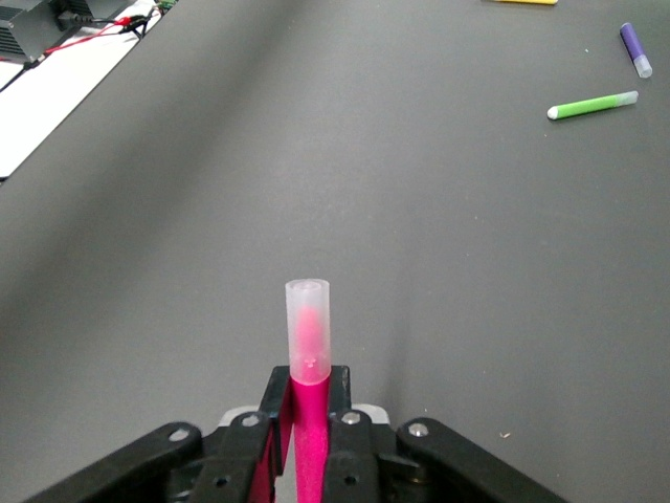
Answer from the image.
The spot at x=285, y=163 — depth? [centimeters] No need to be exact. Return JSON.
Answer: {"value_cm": 47}
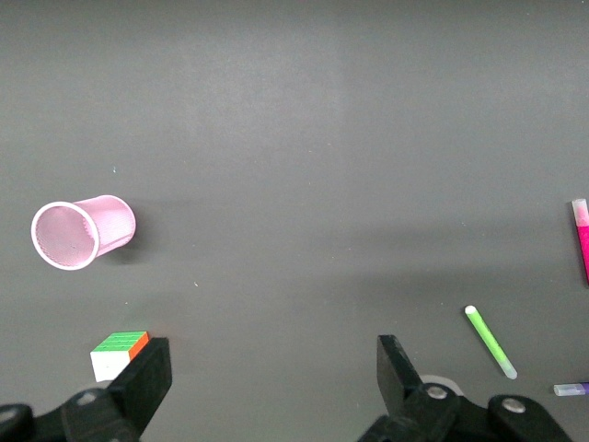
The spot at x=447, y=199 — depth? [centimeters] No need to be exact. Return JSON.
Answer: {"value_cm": 49}
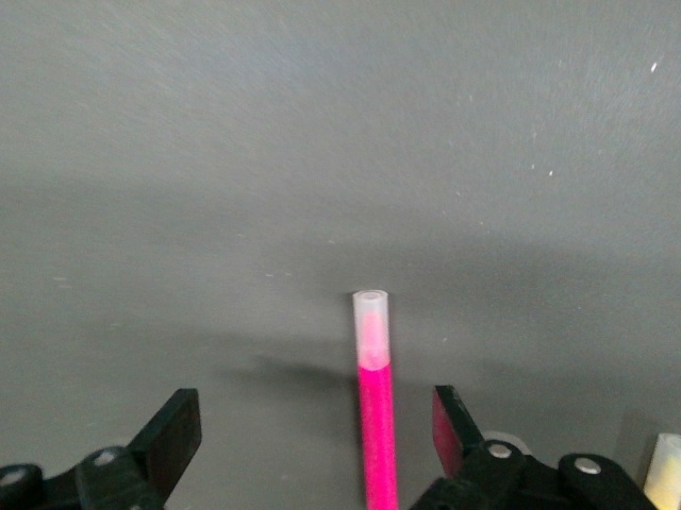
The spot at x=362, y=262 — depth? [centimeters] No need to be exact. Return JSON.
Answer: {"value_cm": 19}
